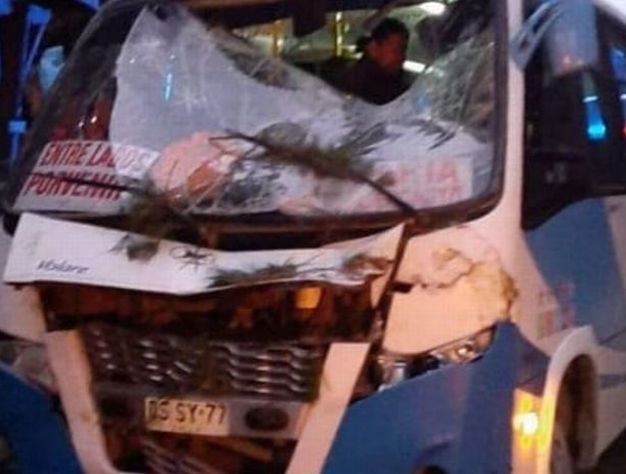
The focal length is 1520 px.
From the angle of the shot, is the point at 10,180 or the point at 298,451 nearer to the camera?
the point at 298,451

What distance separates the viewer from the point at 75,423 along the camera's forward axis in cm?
577

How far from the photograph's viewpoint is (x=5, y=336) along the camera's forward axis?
6.01 m

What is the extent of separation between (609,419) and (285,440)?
226 cm

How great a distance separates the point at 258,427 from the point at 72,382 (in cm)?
78

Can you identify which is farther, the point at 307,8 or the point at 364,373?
the point at 307,8

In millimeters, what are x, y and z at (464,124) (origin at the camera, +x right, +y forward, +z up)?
(594, 5931, 440)

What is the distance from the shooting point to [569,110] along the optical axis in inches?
255

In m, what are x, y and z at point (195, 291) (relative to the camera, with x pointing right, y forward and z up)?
(-0.42, 5.40, -0.19)

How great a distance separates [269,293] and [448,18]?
61.0 inches

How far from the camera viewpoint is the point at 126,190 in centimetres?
589

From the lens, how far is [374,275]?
5353mm

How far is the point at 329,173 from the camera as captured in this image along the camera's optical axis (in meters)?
5.73

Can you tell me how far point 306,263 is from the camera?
5.40m

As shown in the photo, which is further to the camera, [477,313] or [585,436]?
[585,436]

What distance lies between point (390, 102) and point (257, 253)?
1.06 m

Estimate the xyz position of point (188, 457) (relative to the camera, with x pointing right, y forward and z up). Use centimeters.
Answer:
(-47, 570, -82)

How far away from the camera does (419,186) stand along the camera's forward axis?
5683 mm

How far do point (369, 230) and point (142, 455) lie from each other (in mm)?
1231

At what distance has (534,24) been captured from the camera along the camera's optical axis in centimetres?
599

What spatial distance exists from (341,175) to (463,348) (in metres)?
0.81
